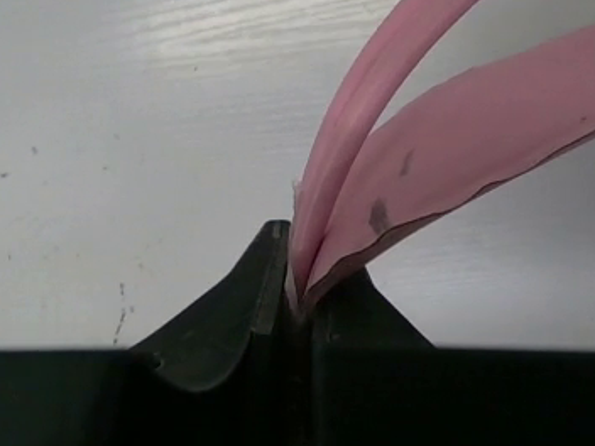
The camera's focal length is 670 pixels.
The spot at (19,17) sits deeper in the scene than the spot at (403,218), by 245 mm.
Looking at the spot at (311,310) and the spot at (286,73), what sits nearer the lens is the spot at (311,310).
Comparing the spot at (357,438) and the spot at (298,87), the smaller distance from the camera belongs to the spot at (357,438).
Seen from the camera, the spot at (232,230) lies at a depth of 359 mm.
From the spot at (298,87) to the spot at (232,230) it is 86 mm.
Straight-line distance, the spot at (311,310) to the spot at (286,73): 243 mm.
